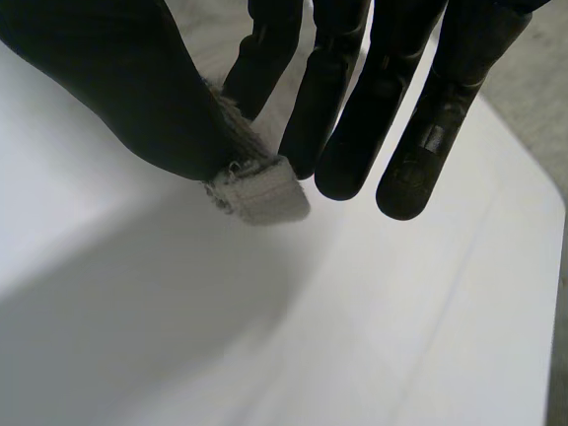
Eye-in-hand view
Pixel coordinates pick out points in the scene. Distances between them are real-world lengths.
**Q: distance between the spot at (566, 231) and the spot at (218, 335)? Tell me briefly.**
It's about 67.9 cm.

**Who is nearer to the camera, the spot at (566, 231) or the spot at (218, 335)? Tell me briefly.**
The spot at (218, 335) sits closer.

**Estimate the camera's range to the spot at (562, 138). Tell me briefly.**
59.5 cm.

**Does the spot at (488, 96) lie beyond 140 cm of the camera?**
no

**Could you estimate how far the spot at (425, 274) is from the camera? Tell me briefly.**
31.8 cm from the camera.

